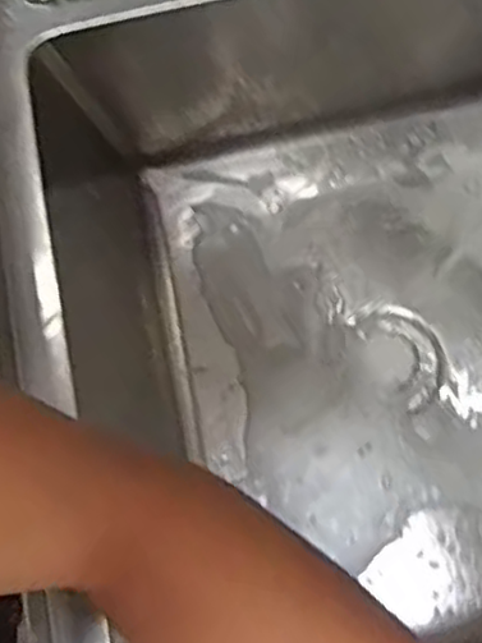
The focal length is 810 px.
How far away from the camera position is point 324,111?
979mm

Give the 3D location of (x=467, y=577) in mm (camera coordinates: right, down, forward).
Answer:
(249, 274, 912)

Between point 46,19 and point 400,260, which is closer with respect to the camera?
point 46,19

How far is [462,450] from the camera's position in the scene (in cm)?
93.8

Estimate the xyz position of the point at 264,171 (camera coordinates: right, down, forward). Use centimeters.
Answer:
(2.9, -18.9, 99.9)

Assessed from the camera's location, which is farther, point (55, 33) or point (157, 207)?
point (157, 207)

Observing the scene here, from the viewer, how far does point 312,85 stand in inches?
37.35

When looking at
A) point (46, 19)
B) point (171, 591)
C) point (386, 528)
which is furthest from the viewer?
point (386, 528)

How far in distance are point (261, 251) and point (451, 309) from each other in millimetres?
244

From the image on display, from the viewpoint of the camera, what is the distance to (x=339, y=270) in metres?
0.986

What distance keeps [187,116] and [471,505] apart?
555 millimetres

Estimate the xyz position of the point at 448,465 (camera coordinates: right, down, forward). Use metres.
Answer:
(0.238, 0.162, 0.937)

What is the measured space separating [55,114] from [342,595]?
768 millimetres

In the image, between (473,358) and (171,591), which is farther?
(473,358)

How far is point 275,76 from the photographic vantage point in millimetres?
929

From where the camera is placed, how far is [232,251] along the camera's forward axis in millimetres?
1007

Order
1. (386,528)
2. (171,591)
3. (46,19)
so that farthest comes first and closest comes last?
(386,528) > (46,19) > (171,591)

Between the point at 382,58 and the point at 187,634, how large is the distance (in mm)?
759

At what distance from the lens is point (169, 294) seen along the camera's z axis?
96.2cm

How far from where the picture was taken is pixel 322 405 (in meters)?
0.964

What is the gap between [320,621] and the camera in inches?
13.15

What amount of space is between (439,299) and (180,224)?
1.097ft

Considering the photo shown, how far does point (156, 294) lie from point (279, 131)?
251 millimetres
